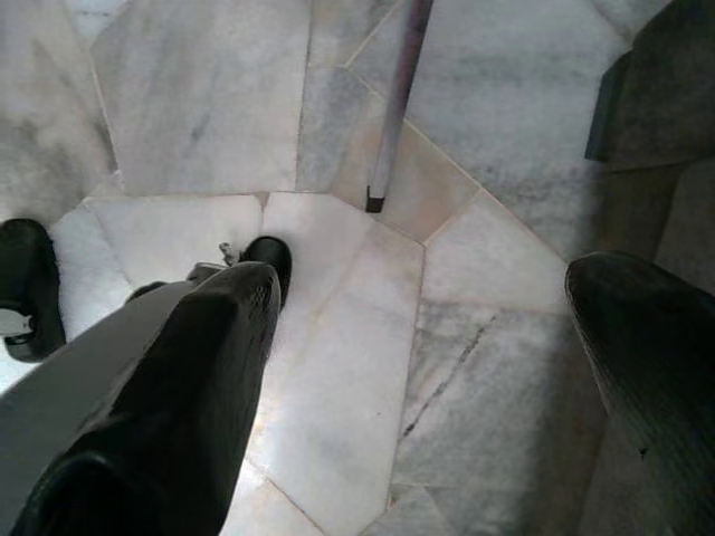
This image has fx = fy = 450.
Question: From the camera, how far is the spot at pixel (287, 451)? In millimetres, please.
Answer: 678mm

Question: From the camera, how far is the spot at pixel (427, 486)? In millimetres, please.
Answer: 707mm

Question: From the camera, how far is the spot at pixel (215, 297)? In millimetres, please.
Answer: 77mm

